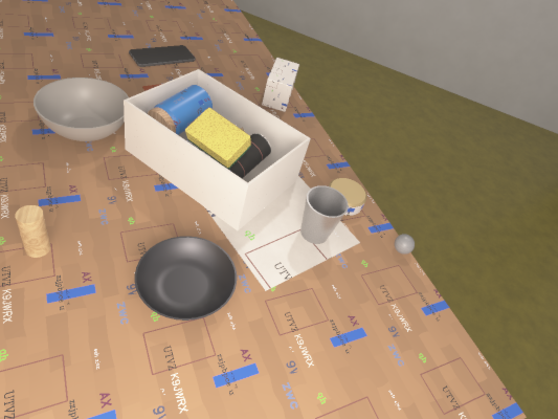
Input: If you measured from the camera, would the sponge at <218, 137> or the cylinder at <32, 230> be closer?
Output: the cylinder
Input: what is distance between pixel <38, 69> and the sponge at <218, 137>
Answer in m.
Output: 0.536 m
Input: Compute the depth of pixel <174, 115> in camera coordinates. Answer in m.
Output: 0.853 m
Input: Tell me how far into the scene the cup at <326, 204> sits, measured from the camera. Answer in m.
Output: 0.854 m
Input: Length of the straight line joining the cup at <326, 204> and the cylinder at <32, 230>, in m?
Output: 0.491 m
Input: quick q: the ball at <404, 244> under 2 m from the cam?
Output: yes
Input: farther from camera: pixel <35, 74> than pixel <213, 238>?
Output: yes
